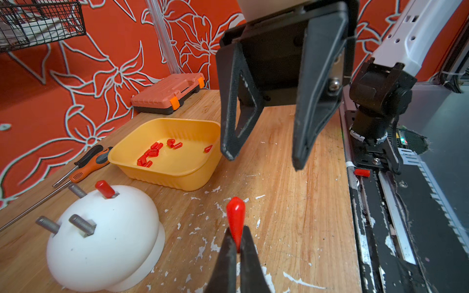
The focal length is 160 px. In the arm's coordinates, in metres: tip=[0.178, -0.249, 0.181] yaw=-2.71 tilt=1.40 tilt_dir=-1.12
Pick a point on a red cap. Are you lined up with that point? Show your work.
Red cap: pixel (104, 188)
Where the gripper would land if it went straight down: (237, 234)
Error right in the image ≈ -0.168 m
Error up in the image ≈ 0.082 m
Image right, in the arm's axes = (cos(yaw), sin(yaw)) = (cos(-2.71), sin(-2.71)) = (-0.908, -0.418)
Image up, in the arm's axes = (-sin(yaw), cos(yaw)) = (0.418, -0.908)
Move = error right * image right + error up * image up = -0.168 * (-0.908, -0.418) + 0.082 * (0.418, -0.908) = (0.187, -0.004) m
Goal = tip + move = (0.178, -0.249) + (0.187, -0.004) = (0.365, -0.253) m
Distance to move = sqrt(0.187^2 + (-0.004)^2) = 0.187 m
Lined up (within 0.02 m)? 0.187 >= 0.02, so no
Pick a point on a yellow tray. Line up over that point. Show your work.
Yellow tray: pixel (177, 174)
Where the gripper would land if it went straight down: (237, 234)
Error right in the image ≈ -0.122 m
Error up in the image ≈ 0.152 m
Image right, in the arm's axes = (cos(yaw), sin(yaw)) = (cos(-2.71), sin(-2.71)) = (-0.908, -0.418)
Image up, in the arm's axes = (-sin(yaw), cos(yaw)) = (0.418, -0.908)
Move = error right * image right + error up * image up = -0.122 * (-0.908, -0.418) + 0.152 * (0.418, -0.908) = (0.174, -0.087) m
Goal = tip + move = (0.178, -0.249) + (0.174, -0.087) = (0.352, -0.336) m
Distance to move = sqrt(0.174^2 + (-0.087)^2) = 0.195 m
Already lined up (within 0.02 m)? 0.195 >= 0.02, so no
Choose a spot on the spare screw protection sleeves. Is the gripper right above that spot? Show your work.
Spare screw protection sleeves: pixel (152, 152)
Where the gripper would land if it went straight down: (237, 234)
Error right in the image ≈ -0.249 m
Error up in the image ≈ 0.286 m
Image right, in the arm's axes = (cos(yaw), sin(yaw)) = (cos(-2.71), sin(-2.71)) = (-0.908, -0.418)
Image up, in the arm's axes = (-sin(yaw), cos(yaw)) = (0.418, -0.908)
Move = error right * image right + error up * image up = -0.249 * (-0.908, -0.418) + 0.286 * (0.418, -0.908) = (0.346, -0.156) m
Goal = tip + move = (0.178, -0.249) + (0.346, -0.156) = (0.524, -0.405) m
Distance to move = sqrt(0.346^2 + (-0.156)^2) = 0.380 m
Lined up (within 0.02 m)? 0.380 >= 0.02, so no
